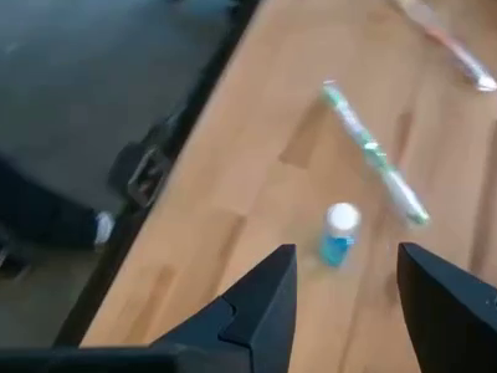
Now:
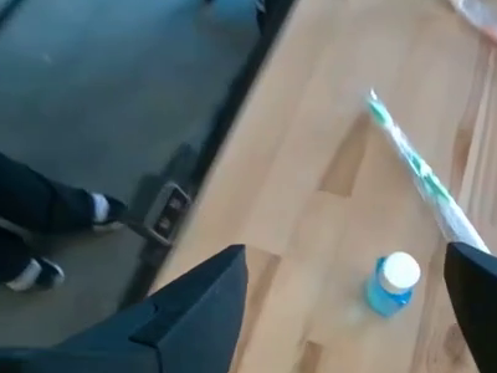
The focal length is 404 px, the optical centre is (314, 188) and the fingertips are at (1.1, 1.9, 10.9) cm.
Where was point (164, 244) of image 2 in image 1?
[143, 207]
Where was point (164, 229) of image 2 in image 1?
[143, 193]
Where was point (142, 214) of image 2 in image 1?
[125, 180]
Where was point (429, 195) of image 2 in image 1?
[375, 166]
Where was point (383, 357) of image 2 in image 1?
[332, 299]
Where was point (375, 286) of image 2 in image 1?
[327, 239]
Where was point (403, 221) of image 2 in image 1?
[352, 187]
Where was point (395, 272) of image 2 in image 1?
[337, 216]
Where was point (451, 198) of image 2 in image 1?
[394, 169]
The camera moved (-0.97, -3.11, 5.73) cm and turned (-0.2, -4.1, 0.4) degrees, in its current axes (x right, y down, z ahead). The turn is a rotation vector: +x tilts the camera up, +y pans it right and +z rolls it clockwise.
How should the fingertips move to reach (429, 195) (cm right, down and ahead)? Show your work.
Same point in image 1: (375, 166)
Lens distortion: small
Without the rotation = (375, 166) rotated by (0.2, 4.1, -0.4) degrees = (405, 164)
Disparity in y = 164 − 195 = -31 px
Pixels from centre = 164 − 188 = -24 px
Depth = (focal length × move down − pixels from centre × move ahead) ÷ disparity = (404 × (-3.11) − (-24) × 5.73) ÷ (-31) = (-1256.44 − (-137.52)) ÷ (-31) = -1118.92 ÷ (-31) = 36.1 cm
Right of the camera = (x − centre x) × depth ÷ focal length = (429 − 314) × 36.1 ÷ 404 = 10.3 cm
Down from the camera = (y − centre y) × depth ÷ focal length = (195 − 188) × 36.1 ÷ 404 = 0.6 cm
From the fingertips = (right, down, depth) − fingertips = (10.3, 0.6, 36.1) − (1.1, 1.9, 10.9) = (9.2, -1.3, 25.2) cm
Is that point where the fingertips would close? no
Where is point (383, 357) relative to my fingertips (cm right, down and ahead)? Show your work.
Same point in image 1: (332, 299)
Lens distortion: small
Without the rotation = (332, 299) rotated by (0.2, 4.1, -0.4) degrees = (362, 298)
Disparity in y = 298 − 357 = -59 px
Pixels from centre = 298 − 188 = 110 px
Depth = (focal length × move down − pixels from centre × move ahead) ÷ disparity = (404 × (-3.11) − 110 × 5.73) ÷ (-59) = (-1256.44 − 630.3) ÷ (-59) = -1886.74 ÷ (-59) = 32.0 cm
Right of the camera = (x − centre x) × depth ÷ focal length = (383 − 314) × 32.0 ÷ 404 = 5.5 cm
Down from the camera = (y − centre y) × depth ÷ focal length = (357 − 188) × 32.0 ÷ 404 = 13.4 cm
From the fingertips = (right, down, depth) − fingertips = (5.5, 13.4, 32.0) − (1.1, 1.9, 10.9) = (4.4, 11.5, 21.1) cm
Is that point where the fingertips would close? no
